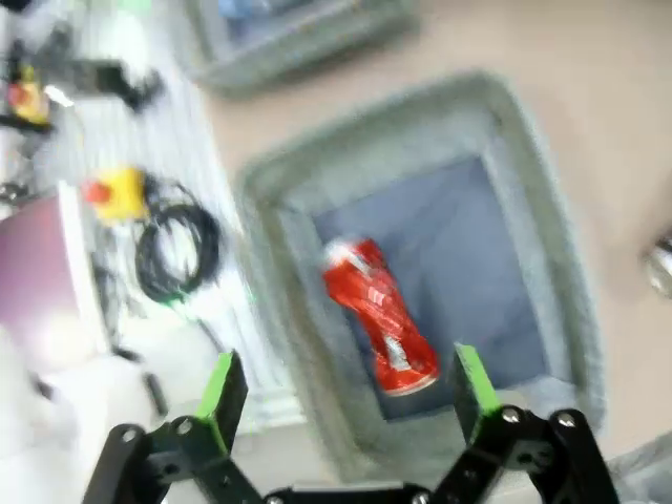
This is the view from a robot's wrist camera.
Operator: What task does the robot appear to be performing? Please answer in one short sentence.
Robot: The robot appears to be reaching into a bin to pick up a crushed can.
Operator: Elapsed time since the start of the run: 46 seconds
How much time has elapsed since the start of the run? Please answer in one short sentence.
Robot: The elapsed time since the start of the run is 46 seconds.
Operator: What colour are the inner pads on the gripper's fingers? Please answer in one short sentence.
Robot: The inner pads on the gripper's fingers are green.
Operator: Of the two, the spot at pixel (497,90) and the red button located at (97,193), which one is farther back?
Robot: red button located at (97,193)
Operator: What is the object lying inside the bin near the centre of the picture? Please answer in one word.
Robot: Can
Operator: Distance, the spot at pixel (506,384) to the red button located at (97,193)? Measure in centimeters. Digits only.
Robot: 59.9
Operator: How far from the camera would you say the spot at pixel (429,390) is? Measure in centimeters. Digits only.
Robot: 31.8
